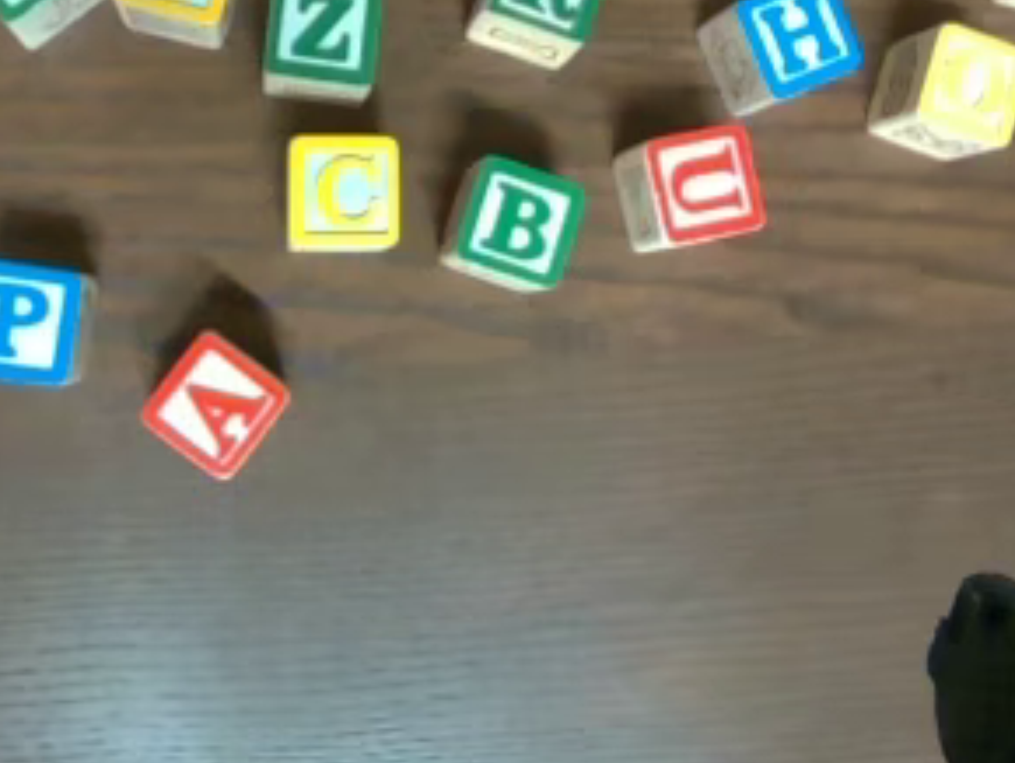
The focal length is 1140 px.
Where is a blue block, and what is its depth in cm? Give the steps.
Position in the image: (22, 313)
Opposite edges: (11, 384), (31, 267)
Size in the image = sqrt((31 - 11)**2 + (384 - 267)**2) = 119 px
Actual size ~ 3.1 cm
Distance from the camera = focal length * actual size / size in the image = 1140 * 3.1 / 119 = 29.7 cm
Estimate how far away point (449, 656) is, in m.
0.332
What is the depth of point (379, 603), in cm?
33.1
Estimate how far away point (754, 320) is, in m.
0.347
